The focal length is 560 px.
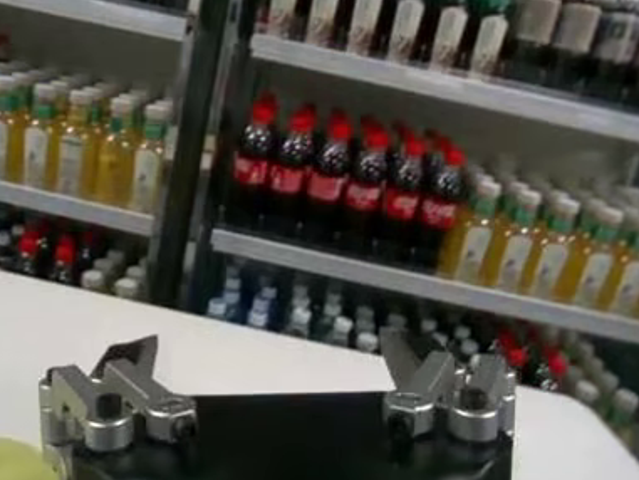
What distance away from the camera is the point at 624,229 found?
1.054m

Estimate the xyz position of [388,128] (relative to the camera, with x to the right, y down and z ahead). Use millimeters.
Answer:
(149, -249, 1257)

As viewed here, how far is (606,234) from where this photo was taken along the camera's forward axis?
1.042 m

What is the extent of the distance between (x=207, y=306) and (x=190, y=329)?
0.584 metres

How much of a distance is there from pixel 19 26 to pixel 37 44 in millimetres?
56

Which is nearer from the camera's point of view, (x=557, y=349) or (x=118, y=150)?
(x=118, y=150)

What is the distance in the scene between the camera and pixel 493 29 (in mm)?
968

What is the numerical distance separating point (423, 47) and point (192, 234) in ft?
1.709

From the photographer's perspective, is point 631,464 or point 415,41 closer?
point 631,464

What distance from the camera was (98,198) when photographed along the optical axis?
100.7 centimetres

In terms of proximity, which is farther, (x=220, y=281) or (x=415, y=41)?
(x=220, y=281)

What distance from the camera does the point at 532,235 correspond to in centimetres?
104.4

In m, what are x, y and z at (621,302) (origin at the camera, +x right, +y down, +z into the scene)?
(0.544, 0.113, 1.074)

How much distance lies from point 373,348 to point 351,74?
0.506 meters

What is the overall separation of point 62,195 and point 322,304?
559 millimetres

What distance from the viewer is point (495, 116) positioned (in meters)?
1.291

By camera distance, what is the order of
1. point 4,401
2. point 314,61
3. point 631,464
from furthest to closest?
1. point 314,61
2. point 631,464
3. point 4,401

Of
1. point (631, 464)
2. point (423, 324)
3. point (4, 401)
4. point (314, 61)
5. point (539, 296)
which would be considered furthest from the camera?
point (423, 324)

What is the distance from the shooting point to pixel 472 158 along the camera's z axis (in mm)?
1312

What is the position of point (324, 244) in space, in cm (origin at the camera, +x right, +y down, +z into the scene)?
(0.6, 0.7, 104.7)

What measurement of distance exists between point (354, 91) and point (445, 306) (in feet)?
1.707

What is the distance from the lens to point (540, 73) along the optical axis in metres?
1.004

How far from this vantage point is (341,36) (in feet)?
3.235
